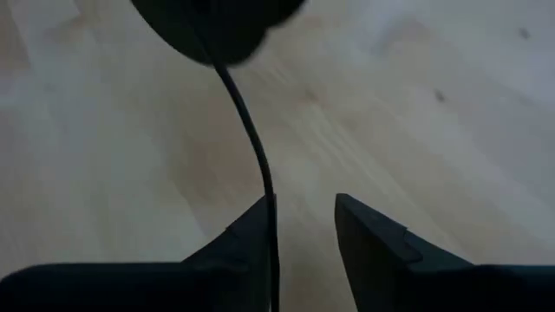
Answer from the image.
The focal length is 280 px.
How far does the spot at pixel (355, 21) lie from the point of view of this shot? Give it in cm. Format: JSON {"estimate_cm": 17.9}
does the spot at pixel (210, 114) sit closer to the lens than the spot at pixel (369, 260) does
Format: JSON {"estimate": false}
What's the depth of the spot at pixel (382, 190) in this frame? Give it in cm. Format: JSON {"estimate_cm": 13.1}
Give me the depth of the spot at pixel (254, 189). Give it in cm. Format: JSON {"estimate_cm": 13.6}
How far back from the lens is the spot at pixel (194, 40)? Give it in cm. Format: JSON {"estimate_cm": 10.3}
